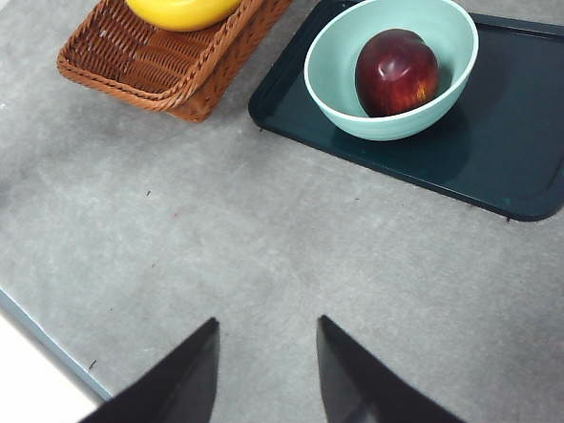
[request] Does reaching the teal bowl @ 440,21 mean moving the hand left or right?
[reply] right
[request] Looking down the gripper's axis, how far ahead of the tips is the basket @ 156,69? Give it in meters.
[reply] 0.400 m
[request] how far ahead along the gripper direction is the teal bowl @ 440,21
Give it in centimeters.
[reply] 24.9 cm
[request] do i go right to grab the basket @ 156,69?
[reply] no
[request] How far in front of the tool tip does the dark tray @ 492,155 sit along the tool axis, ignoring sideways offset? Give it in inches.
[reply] 8.0 in
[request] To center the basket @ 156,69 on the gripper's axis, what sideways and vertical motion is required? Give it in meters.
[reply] left 0.121 m and up 0.063 m
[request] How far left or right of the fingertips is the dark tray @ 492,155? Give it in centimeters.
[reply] right 16.2 cm
